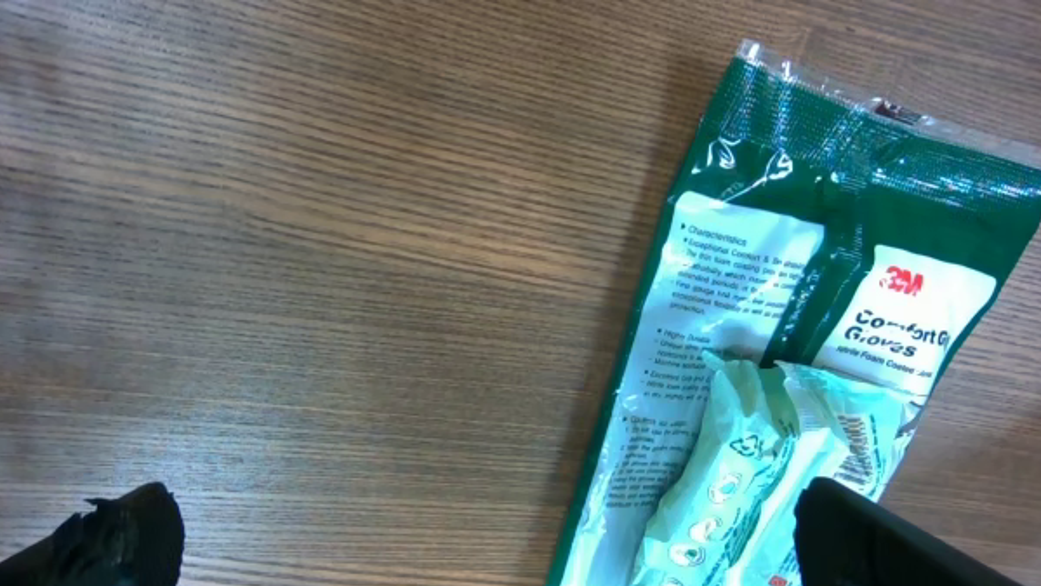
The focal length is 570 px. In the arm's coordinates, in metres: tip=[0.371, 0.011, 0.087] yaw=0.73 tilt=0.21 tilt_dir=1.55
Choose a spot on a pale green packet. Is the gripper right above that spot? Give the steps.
Pale green packet: at (715, 574)
Where the gripper would land: (456, 327)
Gap right in the picture ~ 0.088 m
Gap up in the picture ~ -0.086 m
Picture right, in the arm's axes = (cos(yaw), sin(yaw)) = (cos(0.73), sin(0.73)) = (0.745, 0.667)
Picture up, in the arm's axes = (-sin(yaw), cos(yaw)) = (-0.667, 0.745)
Move = gap right * picture right + gap up * picture up = 0.088 * (0.745, 0.667) + (-0.086) * (-0.667, 0.745) = (0.123, -0.005) m
New position = tip + move = (0.371, 0.011) + (0.123, -0.005) = (0.494, 0.006) m
Distance to move = sqrt(0.123**2 + (-0.005)**2) = 0.123 m
Lined up (within 0.02 m)? 0.123 >= 0.02, so no
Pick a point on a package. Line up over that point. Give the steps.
Package: at (850, 219)
Where the gripper would land: (456, 327)
Gap right in the picture ~ 0.129 m
Gap up in the picture ~ 0.036 m
Picture right, in the arm's axes = (cos(yaw), sin(yaw)) = (cos(0.73), sin(0.73)) = (0.745, 0.667)
Picture up, in the arm's axes = (-sin(yaw), cos(yaw)) = (-0.667, 0.745)
Move = gap right * picture right + gap up * picture up = 0.129 * (0.745, 0.667) + 0.036 * (-0.667, 0.745) = (0.072, 0.113) m
New position = tip + move = (0.371, 0.011) + (0.072, 0.113) = (0.443, 0.124) m
Distance to move = sqrt(0.072**2 + 0.113**2) = 0.134 m
Already lined up (within 0.02 m)? 0.134 >= 0.02, so no
